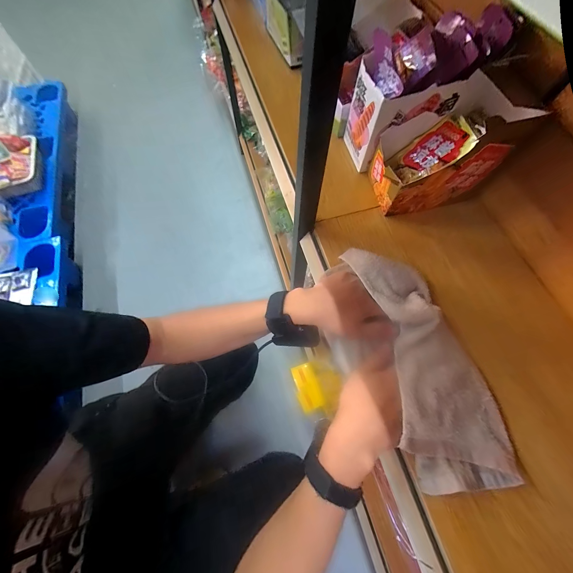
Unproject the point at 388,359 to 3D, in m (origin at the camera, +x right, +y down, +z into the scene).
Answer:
(0.132, 0.096, 0.323)

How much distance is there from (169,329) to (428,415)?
348mm

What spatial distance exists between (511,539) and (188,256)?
1541 millimetres

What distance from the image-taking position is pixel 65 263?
0.988 meters

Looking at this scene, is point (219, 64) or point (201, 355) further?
point (219, 64)

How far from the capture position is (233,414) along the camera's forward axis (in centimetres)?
84.3

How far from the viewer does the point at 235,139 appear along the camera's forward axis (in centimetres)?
131.1

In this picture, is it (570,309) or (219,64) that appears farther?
(219,64)

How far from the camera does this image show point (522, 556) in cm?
27.4

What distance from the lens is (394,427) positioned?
281 mm

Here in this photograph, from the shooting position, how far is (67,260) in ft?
3.236

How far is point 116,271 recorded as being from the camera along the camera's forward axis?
4.568 feet

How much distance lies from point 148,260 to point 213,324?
129.5 cm

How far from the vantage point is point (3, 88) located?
1.041m

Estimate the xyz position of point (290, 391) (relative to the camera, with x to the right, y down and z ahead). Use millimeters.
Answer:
(12, 354, 839)

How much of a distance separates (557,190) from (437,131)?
0.187 m

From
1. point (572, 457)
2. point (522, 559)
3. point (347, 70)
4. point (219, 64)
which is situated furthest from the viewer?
point (219, 64)

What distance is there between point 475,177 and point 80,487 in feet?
2.147

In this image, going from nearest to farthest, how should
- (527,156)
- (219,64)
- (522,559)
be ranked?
(522,559), (527,156), (219,64)

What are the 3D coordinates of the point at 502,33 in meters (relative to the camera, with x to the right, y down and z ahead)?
(0.293, -0.341, 0.337)

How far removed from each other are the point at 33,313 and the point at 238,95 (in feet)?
3.810

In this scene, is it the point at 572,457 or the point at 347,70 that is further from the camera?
the point at 347,70

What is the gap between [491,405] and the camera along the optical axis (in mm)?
314
